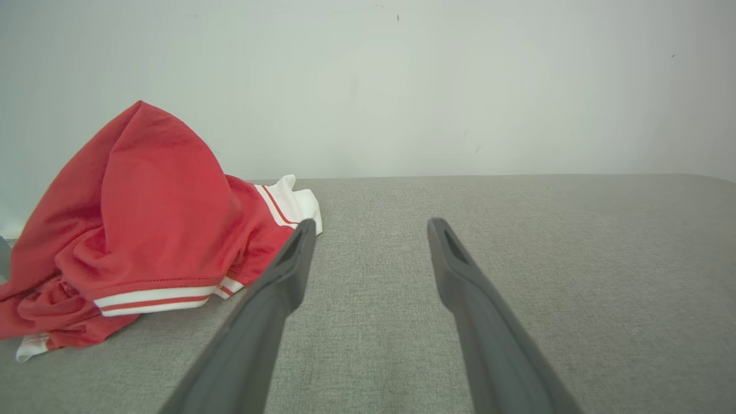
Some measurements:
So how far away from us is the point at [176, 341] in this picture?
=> about 212 millimetres
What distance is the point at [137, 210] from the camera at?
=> about 225 millimetres
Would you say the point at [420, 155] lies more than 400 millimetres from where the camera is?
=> yes
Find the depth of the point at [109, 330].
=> about 212 millimetres
